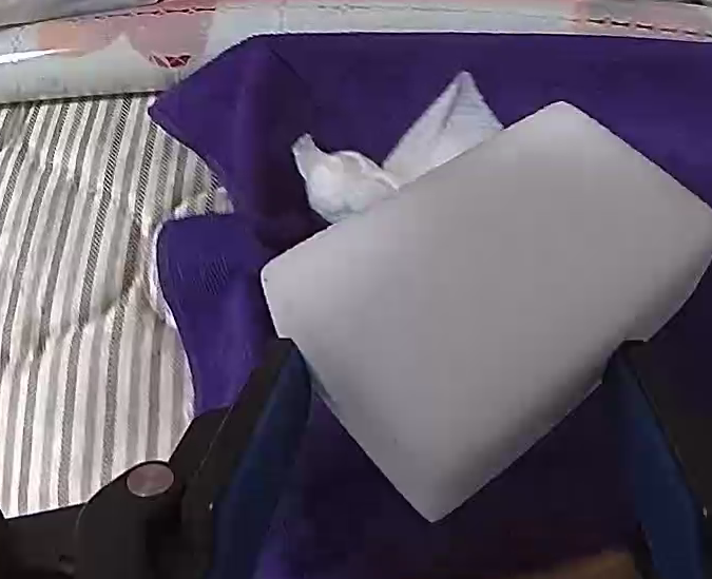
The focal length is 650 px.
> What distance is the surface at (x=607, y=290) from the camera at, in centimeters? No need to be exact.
Approximately 11 centimeters
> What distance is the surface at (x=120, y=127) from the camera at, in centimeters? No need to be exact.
Approximately 28 centimeters
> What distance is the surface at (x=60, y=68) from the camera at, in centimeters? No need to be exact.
Approximately 25 centimeters
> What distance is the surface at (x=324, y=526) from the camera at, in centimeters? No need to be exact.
Approximately 16 centimeters
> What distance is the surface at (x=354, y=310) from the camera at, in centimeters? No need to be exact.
Approximately 11 centimeters
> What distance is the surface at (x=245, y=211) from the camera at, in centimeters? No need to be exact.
Approximately 20 centimeters
